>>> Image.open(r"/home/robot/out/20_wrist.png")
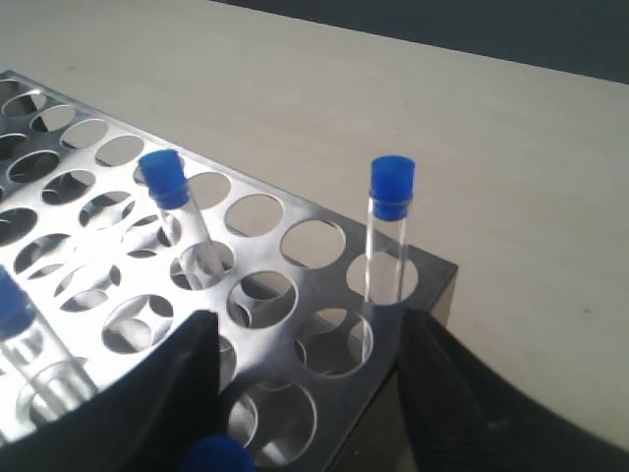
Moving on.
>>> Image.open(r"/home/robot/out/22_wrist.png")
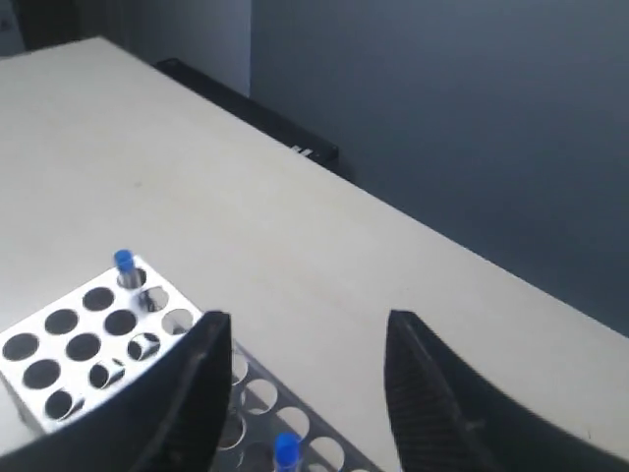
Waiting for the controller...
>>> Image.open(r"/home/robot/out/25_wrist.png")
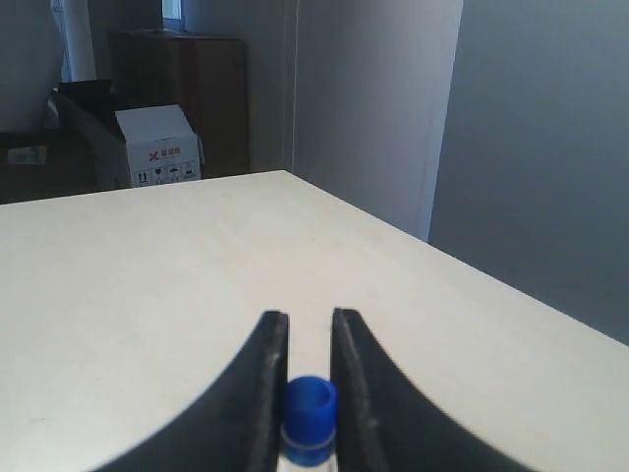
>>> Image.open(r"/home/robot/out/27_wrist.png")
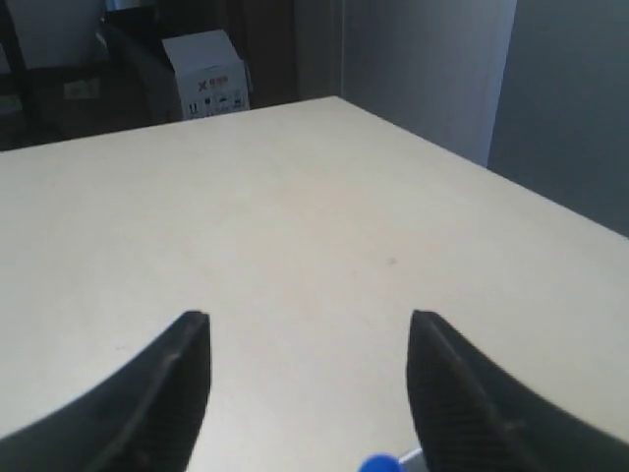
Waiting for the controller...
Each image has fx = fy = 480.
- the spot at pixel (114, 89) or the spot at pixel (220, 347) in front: the spot at pixel (220, 347)
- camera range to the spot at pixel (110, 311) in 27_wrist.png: 0.337 meters
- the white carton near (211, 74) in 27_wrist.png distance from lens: 1.332 meters
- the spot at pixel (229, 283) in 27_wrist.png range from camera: 0.361 meters
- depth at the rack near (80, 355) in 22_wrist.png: 0.303 meters
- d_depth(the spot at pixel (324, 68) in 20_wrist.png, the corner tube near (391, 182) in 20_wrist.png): 0.311 meters
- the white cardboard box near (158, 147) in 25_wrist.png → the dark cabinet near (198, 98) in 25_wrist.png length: 0.251 meters
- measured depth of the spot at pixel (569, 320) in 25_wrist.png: 0.421 meters
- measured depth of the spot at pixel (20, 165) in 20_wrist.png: 0.209 meters
